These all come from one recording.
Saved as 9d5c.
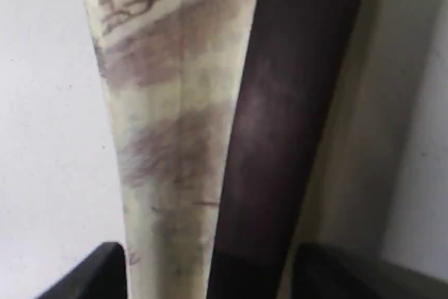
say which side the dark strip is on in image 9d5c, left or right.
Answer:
Right
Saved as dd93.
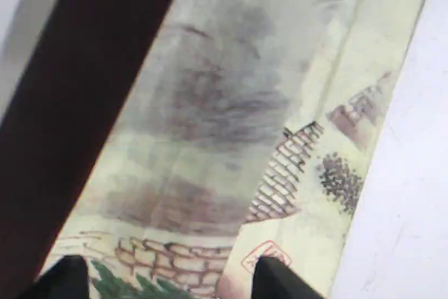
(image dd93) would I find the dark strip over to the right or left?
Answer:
Left
